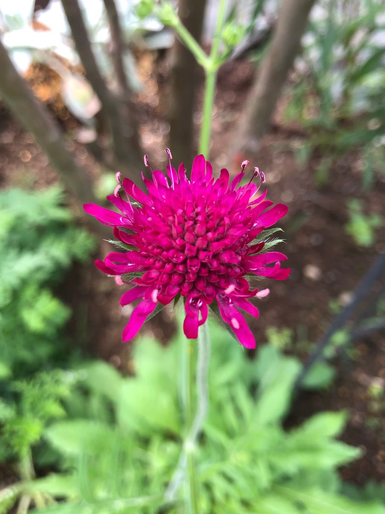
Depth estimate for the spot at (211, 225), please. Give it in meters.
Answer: 0.076 meters.
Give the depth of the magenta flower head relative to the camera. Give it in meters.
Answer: 0.076 meters.
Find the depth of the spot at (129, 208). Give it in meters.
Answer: 0.078 meters.
